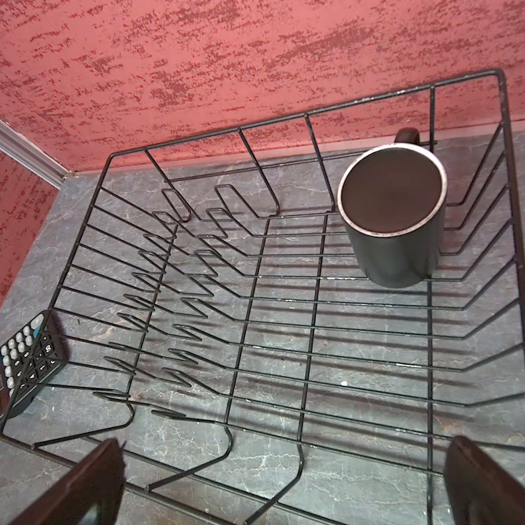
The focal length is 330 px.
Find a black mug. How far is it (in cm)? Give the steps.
Pixel: (394, 182)
Opposite edges: (376, 147), (423, 279)
Span in pixels = √((423 - 376)² + (279 - 147)²) = 140 px
True span ≈ 11.6 cm
Depth = focal length × true span / span in pixels = 330 × 11.6 / 140 = 27.3 cm
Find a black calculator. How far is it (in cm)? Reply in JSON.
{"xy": [30, 356], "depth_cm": 49.2}
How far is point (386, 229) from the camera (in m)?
0.244
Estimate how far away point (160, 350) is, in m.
0.432
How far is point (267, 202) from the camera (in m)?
0.460
